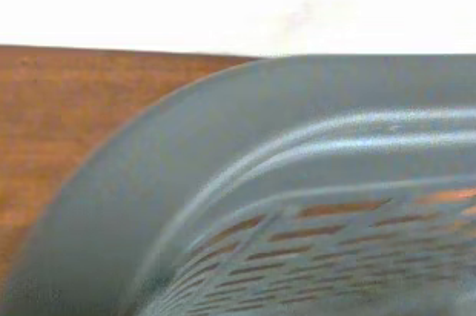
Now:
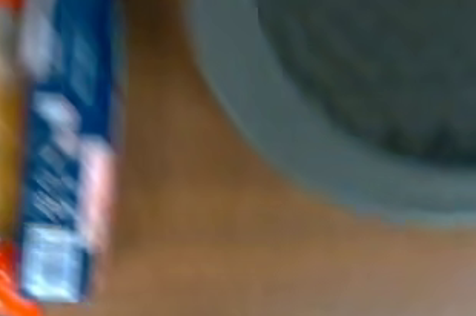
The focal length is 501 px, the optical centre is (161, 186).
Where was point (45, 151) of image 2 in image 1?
out of view
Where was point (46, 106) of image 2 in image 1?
out of view
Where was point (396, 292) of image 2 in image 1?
out of view
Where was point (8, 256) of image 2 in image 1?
out of view
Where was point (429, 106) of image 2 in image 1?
out of view
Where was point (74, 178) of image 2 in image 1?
out of view
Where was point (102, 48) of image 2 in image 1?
out of view
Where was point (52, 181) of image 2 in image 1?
out of view
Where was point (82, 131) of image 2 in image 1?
out of view
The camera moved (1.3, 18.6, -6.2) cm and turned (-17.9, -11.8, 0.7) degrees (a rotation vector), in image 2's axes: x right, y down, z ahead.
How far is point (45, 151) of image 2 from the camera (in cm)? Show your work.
In image 1: out of view, so can't triangulate
Estimated depth ≈ 34.3 cm
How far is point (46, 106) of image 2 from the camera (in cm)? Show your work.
In image 1: out of view, so can't triangulate
Estimated depth ≈ 34.5 cm
